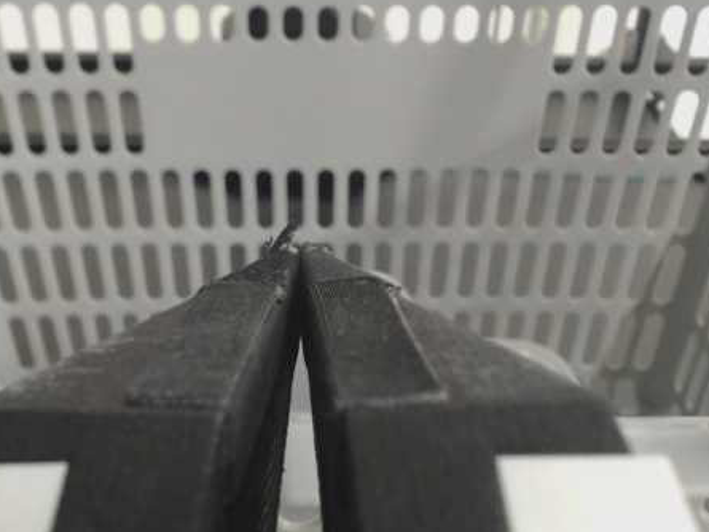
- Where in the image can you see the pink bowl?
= No pink bowl visible.
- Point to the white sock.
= No white sock in view.
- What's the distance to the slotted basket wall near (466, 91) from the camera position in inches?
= 18
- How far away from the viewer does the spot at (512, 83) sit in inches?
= 18
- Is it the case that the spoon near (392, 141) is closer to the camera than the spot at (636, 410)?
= Not in this picture.
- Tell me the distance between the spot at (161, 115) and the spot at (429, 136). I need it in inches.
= 5
